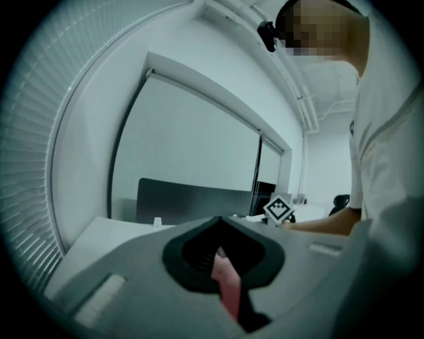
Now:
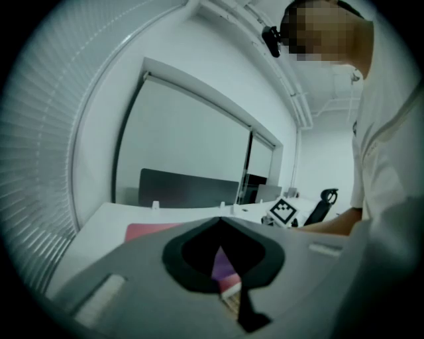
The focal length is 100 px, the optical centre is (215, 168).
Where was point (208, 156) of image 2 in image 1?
[217, 163]
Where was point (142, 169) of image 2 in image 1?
[141, 179]
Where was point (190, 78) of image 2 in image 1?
[197, 76]
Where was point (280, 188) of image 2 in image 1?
[290, 195]
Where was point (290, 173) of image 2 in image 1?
[298, 178]
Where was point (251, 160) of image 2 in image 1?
[261, 166]
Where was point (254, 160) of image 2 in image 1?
[263, 166]
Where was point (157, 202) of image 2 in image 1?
[159, 219]
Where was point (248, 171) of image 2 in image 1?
[258, 179]
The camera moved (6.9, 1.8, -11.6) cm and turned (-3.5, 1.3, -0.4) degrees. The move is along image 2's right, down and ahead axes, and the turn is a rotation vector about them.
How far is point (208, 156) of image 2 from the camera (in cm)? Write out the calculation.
Match in image 1: (217, 163)
Lens distortion: small
Without the rotation = (217, 163) rotated by (3.5, -1.3, 0.4) degrees = (215, 157)
Disparity in x = 215 − 208 = 7 px, too small to triangulate
Depth ≈ 102.1 cm
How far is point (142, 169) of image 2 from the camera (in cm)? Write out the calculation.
Match in image 1: (141, 179)
Lens distortion: too large to triangulate
Depth ≈ 53.1 cm
